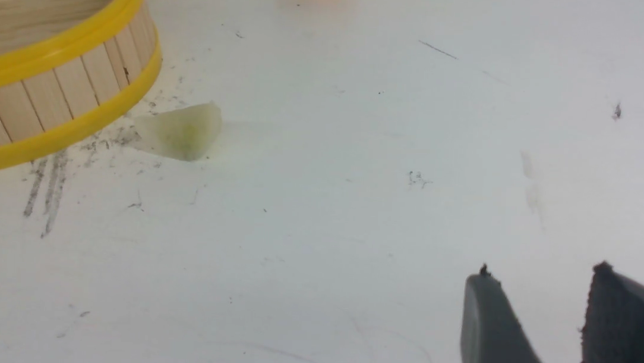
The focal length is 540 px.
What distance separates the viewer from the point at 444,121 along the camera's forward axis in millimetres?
355

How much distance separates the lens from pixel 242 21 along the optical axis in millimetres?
472

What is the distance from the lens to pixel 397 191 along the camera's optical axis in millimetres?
309

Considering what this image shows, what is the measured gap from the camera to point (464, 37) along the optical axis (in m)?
0.435

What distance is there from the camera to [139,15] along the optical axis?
376mm

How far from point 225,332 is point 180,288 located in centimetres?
3.6

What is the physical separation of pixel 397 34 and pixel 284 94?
0.121 m

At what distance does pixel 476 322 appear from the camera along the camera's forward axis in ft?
0.301

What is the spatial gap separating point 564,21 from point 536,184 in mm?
210

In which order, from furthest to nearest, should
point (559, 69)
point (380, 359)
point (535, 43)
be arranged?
point (535, 43)
point (559, 69)
point (380, 359)

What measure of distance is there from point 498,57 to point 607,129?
0.103 metres

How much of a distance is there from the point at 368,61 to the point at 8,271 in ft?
0.903

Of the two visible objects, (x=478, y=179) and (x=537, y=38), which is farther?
(x=537, y=38)

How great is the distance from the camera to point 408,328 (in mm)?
244

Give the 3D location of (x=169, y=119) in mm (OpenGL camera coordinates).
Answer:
(-95, 38, -339)

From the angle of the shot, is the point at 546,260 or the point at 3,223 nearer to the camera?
the point at 546,260

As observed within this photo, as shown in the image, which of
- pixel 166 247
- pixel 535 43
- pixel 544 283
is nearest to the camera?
pixel 544 283

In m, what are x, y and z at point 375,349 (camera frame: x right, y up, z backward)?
(0.024, -0.074, -0.237)

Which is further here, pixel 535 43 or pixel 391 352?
pixel 535 43

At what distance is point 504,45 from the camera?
0.423 metres

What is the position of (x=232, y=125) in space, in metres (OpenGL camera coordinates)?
(-0.060, 0.038, -0.363)

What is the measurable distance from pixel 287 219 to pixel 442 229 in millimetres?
84

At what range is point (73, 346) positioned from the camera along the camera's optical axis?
9.69 inches
